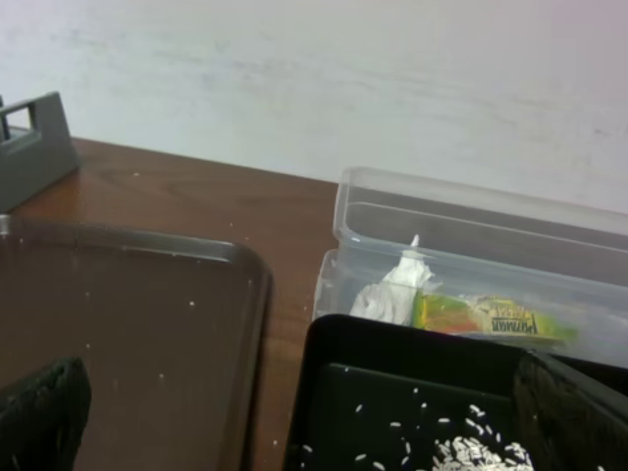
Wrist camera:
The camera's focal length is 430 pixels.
- camera depth of the spot at (x=306, y=417) (centimetres): 27.9
- the spot at (x=552, y=267) z-depth (centimetres): 41.2
- the spot at (x=412, y=218) distance from viewpoint (centimetres): 39.3
- 3D dist the spot at (x=412, y=218) to the spot at (x=324, y=216) (centimetres): 15.3
